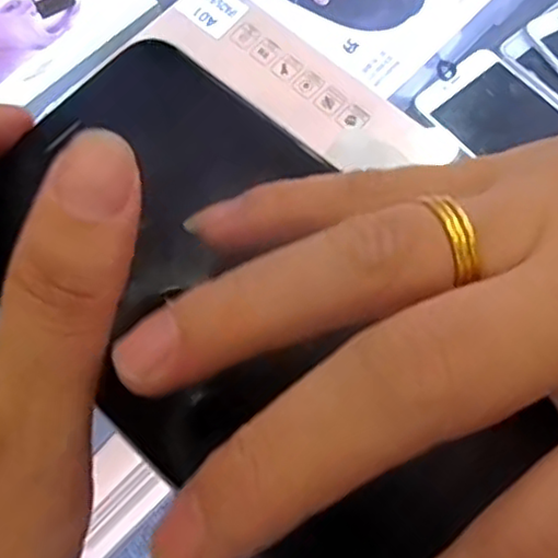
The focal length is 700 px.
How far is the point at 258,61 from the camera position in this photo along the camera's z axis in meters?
0.428

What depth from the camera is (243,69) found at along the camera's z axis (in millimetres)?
426

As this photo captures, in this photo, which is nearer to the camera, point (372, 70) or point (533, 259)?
point (533, 259)

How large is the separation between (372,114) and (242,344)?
12.53 inches

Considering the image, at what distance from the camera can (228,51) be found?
16.96 inches

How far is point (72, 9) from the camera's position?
476 millimetres

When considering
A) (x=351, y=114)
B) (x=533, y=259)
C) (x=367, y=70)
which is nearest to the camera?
(x=533, y=259)

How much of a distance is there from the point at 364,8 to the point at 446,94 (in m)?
0.084

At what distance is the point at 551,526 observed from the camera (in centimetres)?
10.1

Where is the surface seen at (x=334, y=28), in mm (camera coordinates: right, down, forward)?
(38, -172, 465)

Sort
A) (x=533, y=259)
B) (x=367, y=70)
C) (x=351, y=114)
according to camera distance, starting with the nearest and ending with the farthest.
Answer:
(x=533, y=259) < (x=351, y=114) < (x=367, y=70)

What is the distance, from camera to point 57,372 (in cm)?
11.2

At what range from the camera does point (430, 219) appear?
0.117m

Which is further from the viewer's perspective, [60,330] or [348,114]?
[348,114]

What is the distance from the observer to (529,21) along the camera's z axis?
1.698 feet

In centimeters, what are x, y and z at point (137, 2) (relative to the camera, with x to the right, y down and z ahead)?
(-10.0, -19.5, 47.4)

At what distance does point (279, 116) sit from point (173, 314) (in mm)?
314

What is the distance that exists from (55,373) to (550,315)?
0.248ft

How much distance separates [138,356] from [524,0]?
19.78 inches

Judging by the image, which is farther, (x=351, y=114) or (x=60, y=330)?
(x=351, y=114)

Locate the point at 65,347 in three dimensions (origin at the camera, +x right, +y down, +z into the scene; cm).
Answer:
(-3.4, 1.0, 11.3)

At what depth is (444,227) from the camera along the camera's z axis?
11.7 cm

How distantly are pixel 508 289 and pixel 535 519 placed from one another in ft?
0.104
